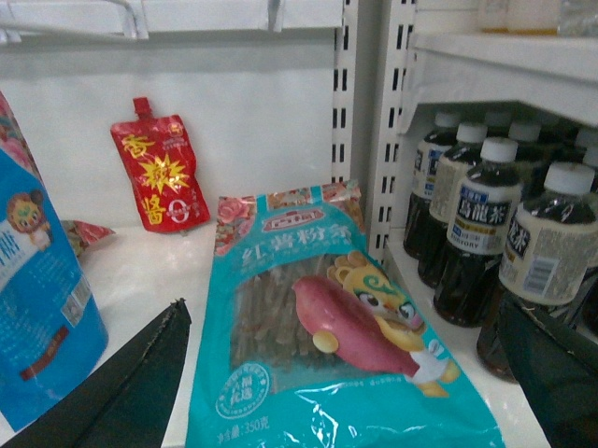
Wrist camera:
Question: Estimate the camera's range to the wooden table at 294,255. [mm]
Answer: There isn't a wooden table in this view.

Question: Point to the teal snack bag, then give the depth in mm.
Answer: 327,355, 277 millimeters

